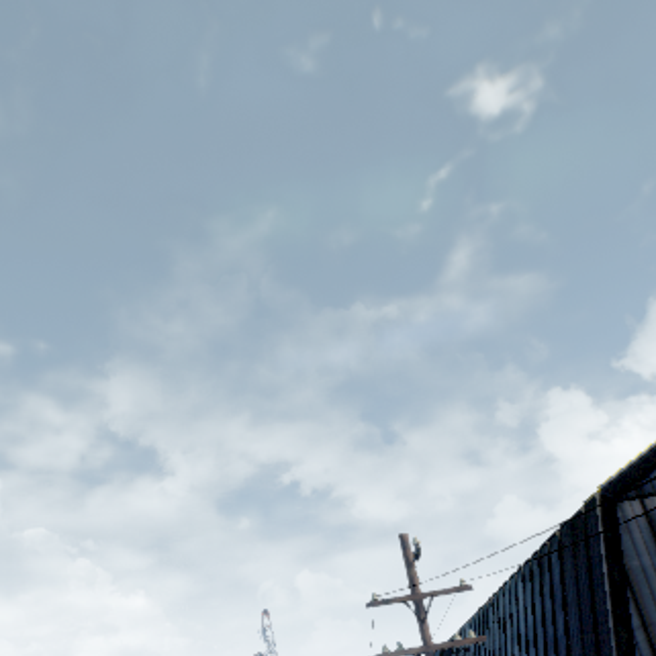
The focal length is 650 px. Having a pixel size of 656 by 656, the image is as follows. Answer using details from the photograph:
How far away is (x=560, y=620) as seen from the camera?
2278cm

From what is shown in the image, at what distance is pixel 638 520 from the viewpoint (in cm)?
2018

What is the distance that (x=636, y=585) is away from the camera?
19018 mm

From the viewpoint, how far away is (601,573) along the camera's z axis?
19.4m

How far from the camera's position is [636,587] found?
1899 centimetres

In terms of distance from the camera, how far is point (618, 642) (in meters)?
18.1
